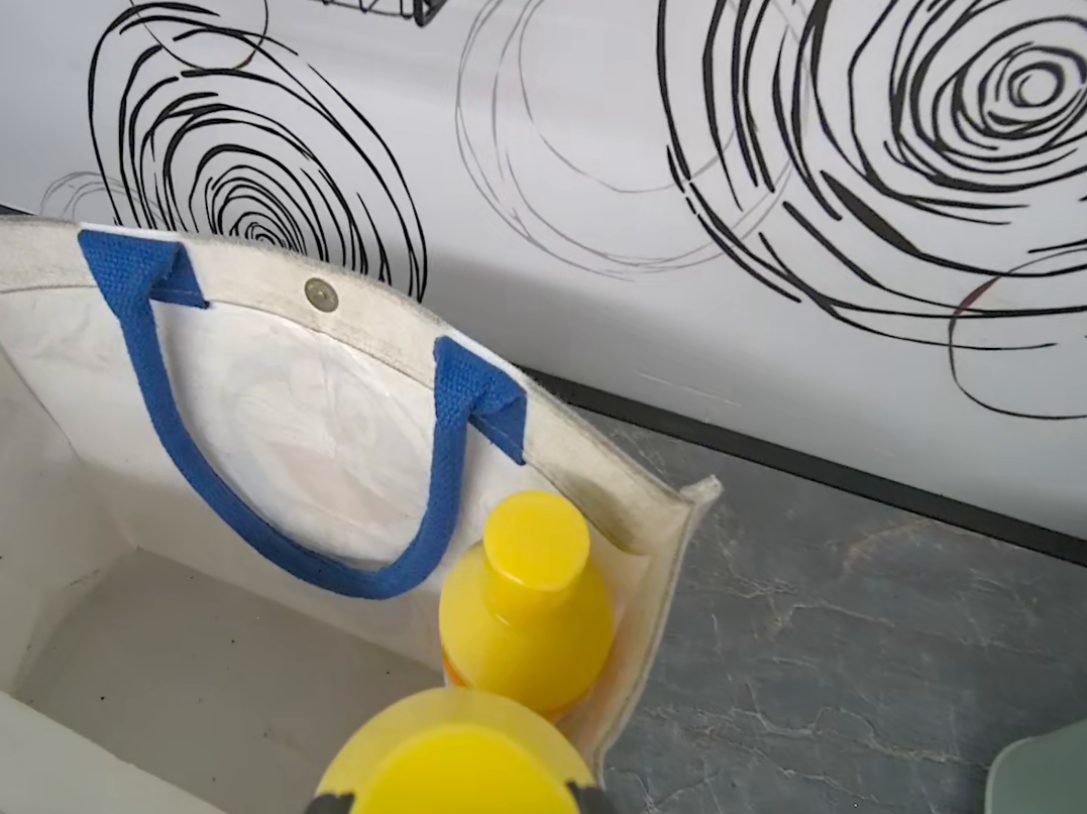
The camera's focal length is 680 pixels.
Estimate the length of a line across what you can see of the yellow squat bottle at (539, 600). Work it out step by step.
Physical size ≈ 5.0 cm
Endpoints: (451, 570), (612, 626)
Size in pixels = √((612 − 451)² + (626 − 570)²) = 170 px
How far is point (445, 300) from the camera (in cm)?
54.7
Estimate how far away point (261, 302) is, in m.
0.26
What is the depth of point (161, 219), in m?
0.61
